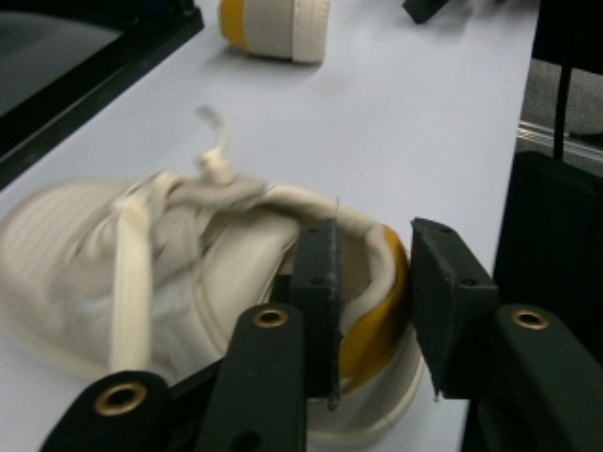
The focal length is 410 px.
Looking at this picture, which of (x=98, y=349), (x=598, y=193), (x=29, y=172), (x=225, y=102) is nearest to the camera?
(x=98, y=349)

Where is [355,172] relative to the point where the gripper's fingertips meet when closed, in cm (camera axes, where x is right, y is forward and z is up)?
(0.9, 11.0, 3.7)

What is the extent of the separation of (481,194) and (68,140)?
231 mm

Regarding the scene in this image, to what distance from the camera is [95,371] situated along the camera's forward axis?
0.479 feet

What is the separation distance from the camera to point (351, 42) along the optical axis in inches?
12.09

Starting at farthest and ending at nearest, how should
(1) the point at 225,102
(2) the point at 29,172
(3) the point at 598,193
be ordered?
(3) the point at 598,193, (1) the point at 225,102, (2) the point at 29,172

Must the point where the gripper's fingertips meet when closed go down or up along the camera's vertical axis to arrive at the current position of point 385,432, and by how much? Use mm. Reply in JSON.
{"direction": "down", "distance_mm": 60}

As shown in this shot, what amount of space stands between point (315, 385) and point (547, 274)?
265 mm

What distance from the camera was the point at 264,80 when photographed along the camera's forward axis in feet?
0.908

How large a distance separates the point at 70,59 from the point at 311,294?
293 millimetres

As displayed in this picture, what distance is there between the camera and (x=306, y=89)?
27.0 centimetres

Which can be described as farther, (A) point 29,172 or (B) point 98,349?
(A) point 29,172

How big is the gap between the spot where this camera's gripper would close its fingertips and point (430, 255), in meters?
0.025

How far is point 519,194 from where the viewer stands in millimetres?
307

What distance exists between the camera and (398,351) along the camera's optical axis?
108mm

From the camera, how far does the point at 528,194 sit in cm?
30.5

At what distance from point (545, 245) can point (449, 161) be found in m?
0.124

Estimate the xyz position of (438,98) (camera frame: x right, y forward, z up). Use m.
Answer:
(0.091, 0.263, 0.084)

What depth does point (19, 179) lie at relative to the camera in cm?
22.3

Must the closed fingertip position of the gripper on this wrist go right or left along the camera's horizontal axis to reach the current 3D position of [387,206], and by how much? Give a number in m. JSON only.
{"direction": "right", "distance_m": 0.024}

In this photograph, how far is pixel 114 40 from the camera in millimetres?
283

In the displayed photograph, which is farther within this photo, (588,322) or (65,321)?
(588,322)

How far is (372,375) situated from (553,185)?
286mm

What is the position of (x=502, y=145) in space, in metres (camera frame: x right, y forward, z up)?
(0.120, 0.234, 0.048)

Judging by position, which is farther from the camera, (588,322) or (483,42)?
(483,42)

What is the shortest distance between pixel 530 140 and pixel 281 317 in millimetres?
1405

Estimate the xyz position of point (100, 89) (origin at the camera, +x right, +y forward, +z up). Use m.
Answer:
(-0.118, 0.254, 0.081)
